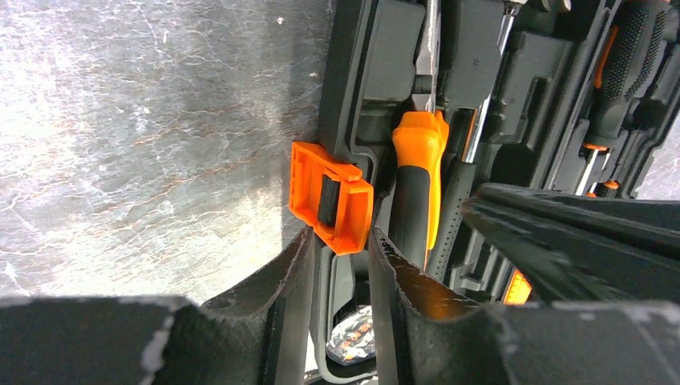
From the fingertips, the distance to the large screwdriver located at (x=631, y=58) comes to 21.0 centimetres.
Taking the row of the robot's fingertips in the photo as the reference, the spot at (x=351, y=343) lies below it.
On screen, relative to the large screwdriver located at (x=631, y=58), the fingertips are lower.
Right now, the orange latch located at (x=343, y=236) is 0.3 centimetres from the gripper tips.
